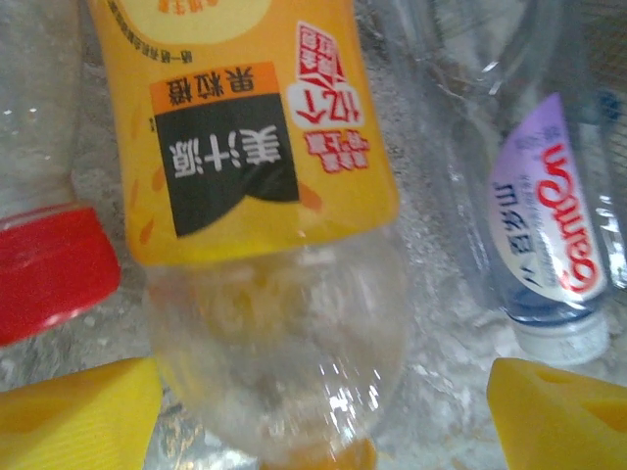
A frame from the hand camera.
[request] Is the claw left of the orange bottle near 254,146? Write 1 for yes and 0 for no.
[reply] 0
[request] For the orange bottle near 254,146, the stationary target, which direction must the red-capped bottle near 49,269 be moved horizontally in the image?
[reply] right
[request] Which way, up or down in the image, would the orange bottle near 254,146 have to slide to end up at the red-capped bottle near 49,269?
[reply] down
